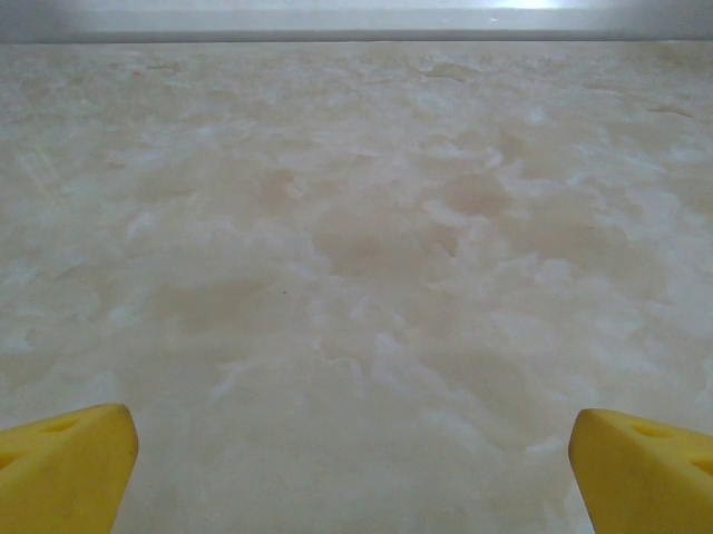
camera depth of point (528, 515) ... 14.0 cm
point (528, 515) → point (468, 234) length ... 12.7 cm
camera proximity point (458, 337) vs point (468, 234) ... Point (458, 337)
